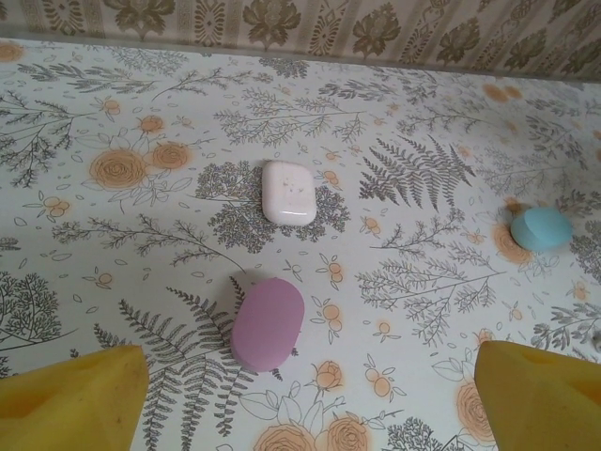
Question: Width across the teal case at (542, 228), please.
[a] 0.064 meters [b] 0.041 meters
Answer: [a] 0.064 meters

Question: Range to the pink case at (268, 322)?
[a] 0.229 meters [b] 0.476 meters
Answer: [a] 0.229 meters

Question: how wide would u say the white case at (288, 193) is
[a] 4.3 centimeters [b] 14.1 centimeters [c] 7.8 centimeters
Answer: [a] 4.3 centimeters

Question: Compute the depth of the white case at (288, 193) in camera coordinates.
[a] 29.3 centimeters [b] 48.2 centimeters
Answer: [a] 29.3 centimeters

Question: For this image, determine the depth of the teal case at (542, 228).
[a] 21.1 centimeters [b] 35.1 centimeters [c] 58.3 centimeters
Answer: [b] 35.1 centimeters

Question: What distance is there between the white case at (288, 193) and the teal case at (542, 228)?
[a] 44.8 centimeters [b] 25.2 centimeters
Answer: [b] 25.2 centimeters

